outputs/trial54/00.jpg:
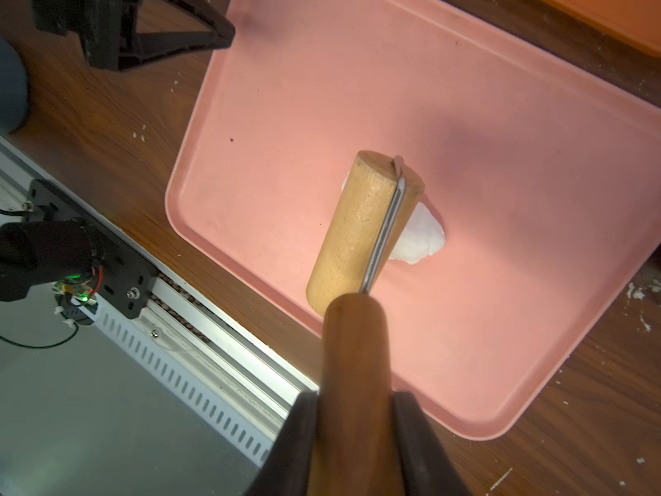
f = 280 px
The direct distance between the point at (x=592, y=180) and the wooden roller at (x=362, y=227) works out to 0.21m.
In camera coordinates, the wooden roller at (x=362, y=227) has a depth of 0.12m.
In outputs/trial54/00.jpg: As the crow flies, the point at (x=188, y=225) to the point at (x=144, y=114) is 0.12m.
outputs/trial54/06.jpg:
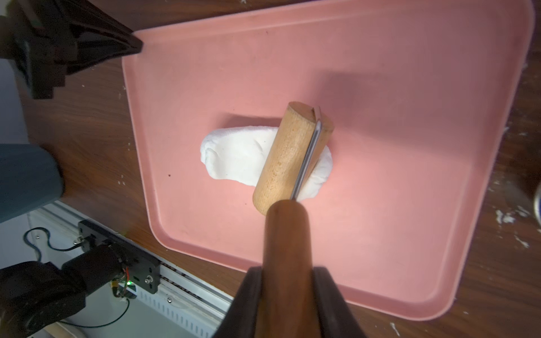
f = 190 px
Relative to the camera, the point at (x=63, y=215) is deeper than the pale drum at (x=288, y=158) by 0.27m.
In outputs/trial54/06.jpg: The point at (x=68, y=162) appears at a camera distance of 0.35m.
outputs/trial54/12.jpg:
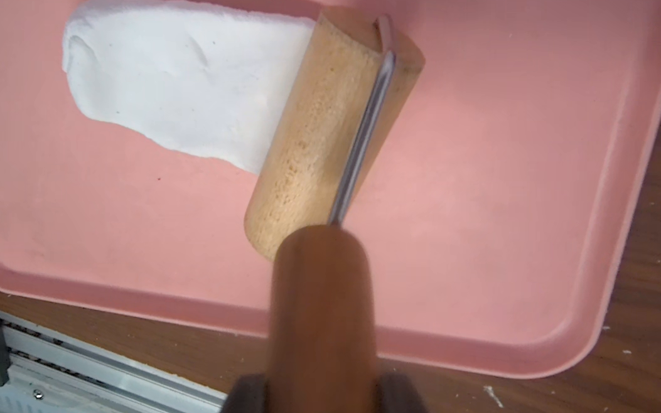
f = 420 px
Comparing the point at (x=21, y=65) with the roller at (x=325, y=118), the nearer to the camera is the roller at (x=325, y=118).
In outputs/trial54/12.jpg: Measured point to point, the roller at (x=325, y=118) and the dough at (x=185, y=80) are 0.07m apart.
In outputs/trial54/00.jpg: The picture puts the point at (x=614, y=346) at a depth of 0.21m.
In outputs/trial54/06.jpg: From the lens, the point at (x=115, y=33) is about 0.21m away.
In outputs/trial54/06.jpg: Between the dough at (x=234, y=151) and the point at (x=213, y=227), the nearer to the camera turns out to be the dough at (x=234, y=151).
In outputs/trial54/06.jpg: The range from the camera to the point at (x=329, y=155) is 0.17m.
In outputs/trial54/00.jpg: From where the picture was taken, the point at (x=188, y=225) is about 0.31m away.
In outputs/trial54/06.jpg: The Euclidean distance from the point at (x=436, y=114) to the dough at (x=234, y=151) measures 0.19m.
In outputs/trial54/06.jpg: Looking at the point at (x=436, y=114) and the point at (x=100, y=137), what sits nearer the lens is the point at (x=436, y=114).
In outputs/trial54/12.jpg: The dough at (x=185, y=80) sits 0.16m from the camera.
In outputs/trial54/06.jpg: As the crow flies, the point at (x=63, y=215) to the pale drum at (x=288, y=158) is 0.54m.
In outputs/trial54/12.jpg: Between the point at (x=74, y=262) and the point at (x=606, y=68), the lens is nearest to the point at (x=606, y=68).
